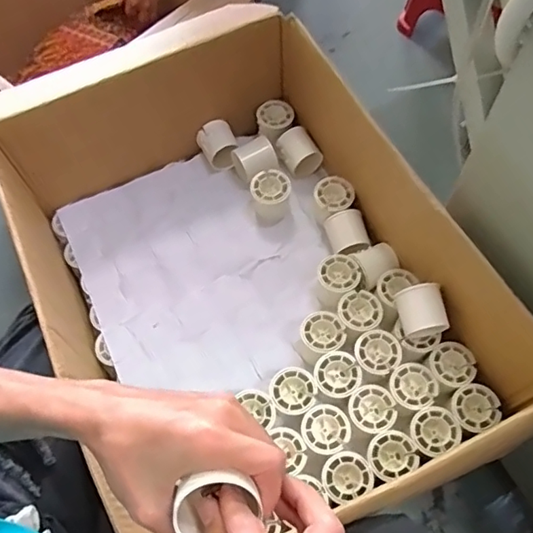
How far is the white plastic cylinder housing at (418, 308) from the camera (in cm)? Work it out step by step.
Edge pixels: (413, 285), (428, 337)
Physical size: about 6.3 cm
Size in the image = sqrt((428 - 413)^2 + (337 - 285)^2) = 54 px
Focal length: about 520 px
Distance from the camera = focal length * physical size / size in the image = 520 * 6.3 / 54 = 60.7 cm
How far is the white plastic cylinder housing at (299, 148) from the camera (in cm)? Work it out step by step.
Edge pixels: (284, 132), (313, 173)
Physical size: about 7.5 cm
Size in the image = sqrt((313 - 284)^2 + (173 - 132)^2) = 50 px
Distance from the camera = focal length * physical size / size in the image = 520 * 7.5 / 50 = 78.0 cm
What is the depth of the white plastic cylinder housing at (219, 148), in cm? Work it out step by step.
Edge pixels: (208, 122), (229, 168)
Physical size: about 7.6 cm
Size in the image = sqrt((229 - 208)^2 + (168 - 122)^2) = 51 px
Distance from the camera = focal length * physical size / size in the image = 520 * 7.6 / 51 = 77.5 cm
